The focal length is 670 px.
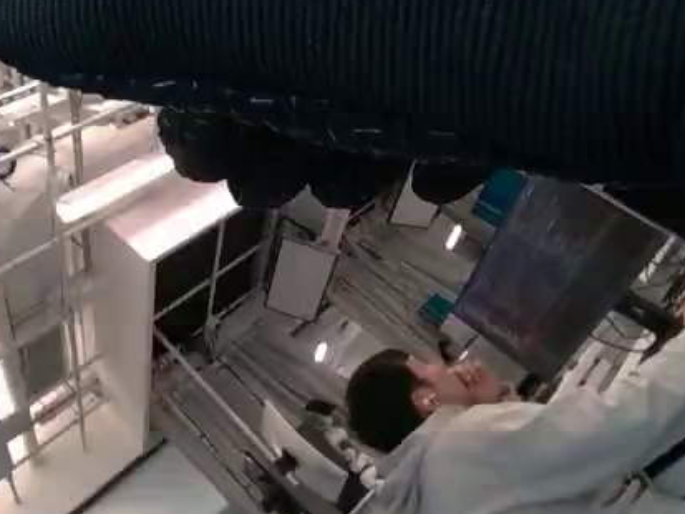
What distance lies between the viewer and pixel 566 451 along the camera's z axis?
1.050 metres

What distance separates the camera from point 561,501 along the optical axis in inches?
42.57

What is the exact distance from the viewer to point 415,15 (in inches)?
2.45

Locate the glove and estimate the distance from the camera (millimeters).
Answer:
(435, 24), 62 millimeters

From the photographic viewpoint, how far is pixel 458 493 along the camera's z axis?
110.5 cm

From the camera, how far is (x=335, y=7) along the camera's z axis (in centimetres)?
6.4

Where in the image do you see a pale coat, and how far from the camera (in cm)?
[518, 455], 106.9 cm

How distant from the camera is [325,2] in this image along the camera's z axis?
6.4cm

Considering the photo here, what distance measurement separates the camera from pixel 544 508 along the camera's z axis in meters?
1.081

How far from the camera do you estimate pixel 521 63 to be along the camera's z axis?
0.200ft
